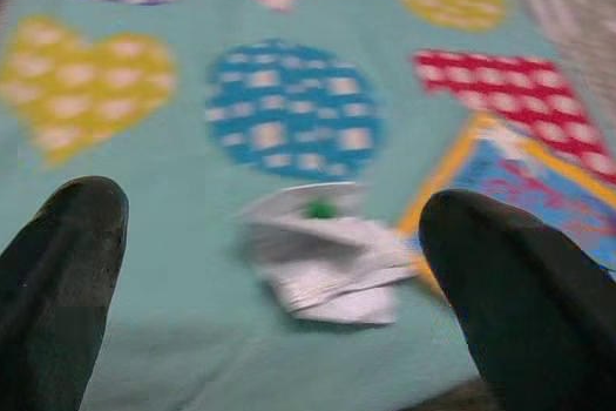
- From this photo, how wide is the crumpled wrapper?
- 9.4 centimetres
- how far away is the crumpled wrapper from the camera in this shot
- 25.5 centimetres
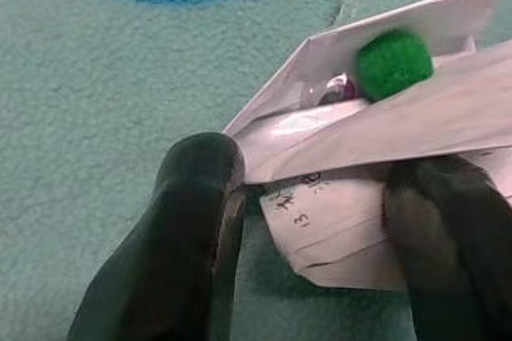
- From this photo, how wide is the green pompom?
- 1.7 centimetres
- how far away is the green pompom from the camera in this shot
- 11.4 centimetres
